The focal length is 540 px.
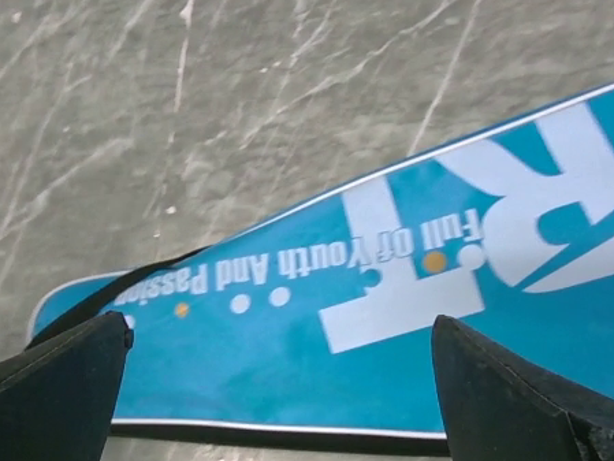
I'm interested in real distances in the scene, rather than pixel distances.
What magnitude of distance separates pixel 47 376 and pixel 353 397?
0.671ft

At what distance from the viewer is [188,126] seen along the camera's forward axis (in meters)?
0.405

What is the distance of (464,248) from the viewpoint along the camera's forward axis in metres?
0.283

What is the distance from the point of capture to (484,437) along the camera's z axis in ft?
0.349

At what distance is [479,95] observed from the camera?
345 mm

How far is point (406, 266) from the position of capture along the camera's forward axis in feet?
0.951

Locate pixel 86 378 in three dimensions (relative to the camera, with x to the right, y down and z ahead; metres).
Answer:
(-0.051, 0.034, 0.121)

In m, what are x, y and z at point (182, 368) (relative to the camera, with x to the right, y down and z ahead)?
(-0.073, 0.081, 0.310)

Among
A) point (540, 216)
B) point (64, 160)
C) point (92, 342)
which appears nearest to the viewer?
point (92, 342)

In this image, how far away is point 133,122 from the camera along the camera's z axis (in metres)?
0.420

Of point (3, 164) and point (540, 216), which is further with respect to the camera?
point (3, 164)

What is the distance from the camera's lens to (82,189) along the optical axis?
1.377ft

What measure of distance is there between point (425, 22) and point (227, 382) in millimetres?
266

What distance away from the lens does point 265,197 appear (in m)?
0.372

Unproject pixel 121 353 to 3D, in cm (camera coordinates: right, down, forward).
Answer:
(-5.2, 3.4, 14.7)

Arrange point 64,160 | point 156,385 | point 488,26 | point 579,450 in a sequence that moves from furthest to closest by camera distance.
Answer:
point 64,160
point 488,26
point 156,385
point 579,450

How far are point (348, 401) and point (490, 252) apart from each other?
0.108 m

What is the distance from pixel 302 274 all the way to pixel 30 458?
21.8 cm

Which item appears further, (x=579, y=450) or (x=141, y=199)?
(x=141, y=199)

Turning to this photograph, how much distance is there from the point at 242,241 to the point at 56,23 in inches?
11.49

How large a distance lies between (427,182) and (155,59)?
0.246 m

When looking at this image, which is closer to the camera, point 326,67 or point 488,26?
point 488,26

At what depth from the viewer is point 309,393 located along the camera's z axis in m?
0.289
